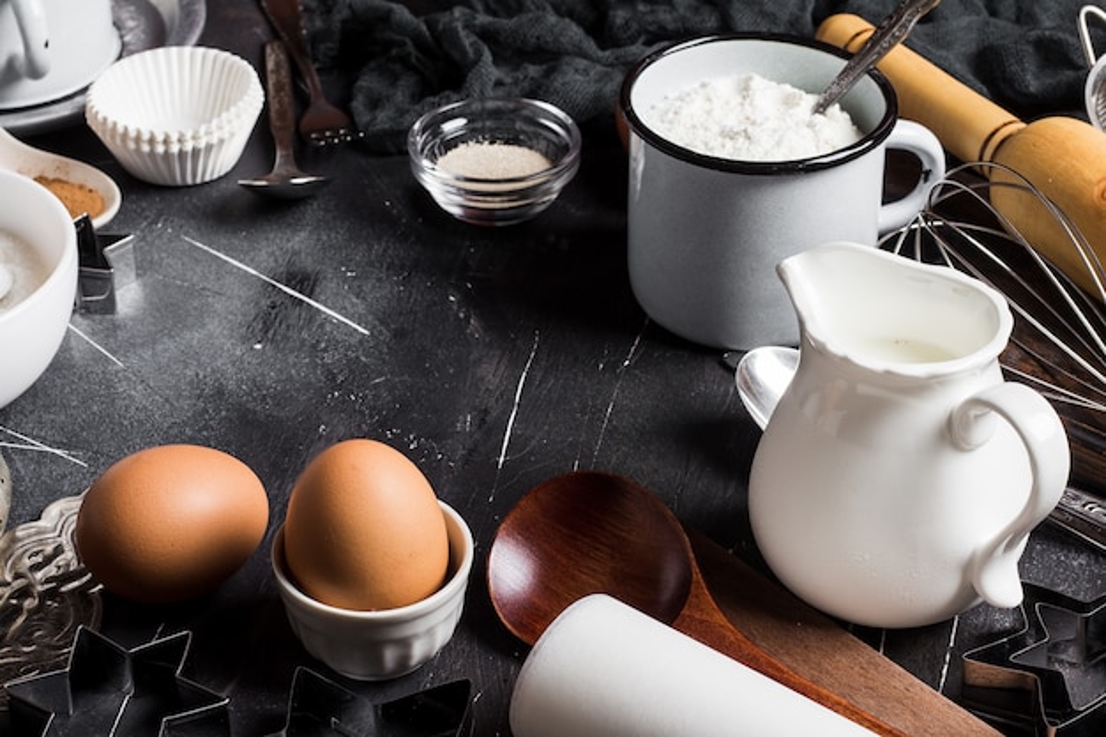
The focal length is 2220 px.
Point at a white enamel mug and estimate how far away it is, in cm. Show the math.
Pixel: (753, 200)
Edges: (640, 303), (877, 73)
Size in the image = √((877 - 640)² + (303 - 73)²) = 330 px
Physical size ≈ 11.5 cm
Depth = focal length · physical size / size in the image = 2220 · 11.5 / 330 = 77.4 cm
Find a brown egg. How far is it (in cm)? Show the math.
Pixel: (170, 522)
Edges: (78, 550), (264, 493)
Size in the image = √((264 - 78)² + (550 - 493)²) = 195 px
Physical size ≈ 5.9 cm
Depth = focal length · physical size / size in the image = 2220 · 5.9 / 195 = 67.2 cm
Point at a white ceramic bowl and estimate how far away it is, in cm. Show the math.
Pixel: (384, 626)
Edges: (297, 637), (463, 596)
Size in the image = √((463 - 297)² + (637 - 596)²) = 171 px
Physical size ≈ 5.1 cm
Depth = focal length · physical size / size in the image = 2220 · 5.1 / 171 = 66.2 cm
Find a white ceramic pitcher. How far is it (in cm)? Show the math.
Pixel: (901, 446)
Edges: (884, 251), (916, 623)
Size in the image = √((916 - 884)² + (623 - 251)²) = 373 px
Physical size ≈ 10.9 cm
Depth = focal length · physical size / size in the image = 2220 · 10.9 / 373 = 64.9 cm
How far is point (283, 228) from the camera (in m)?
0.865
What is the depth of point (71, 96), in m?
0.913
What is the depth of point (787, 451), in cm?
66.6
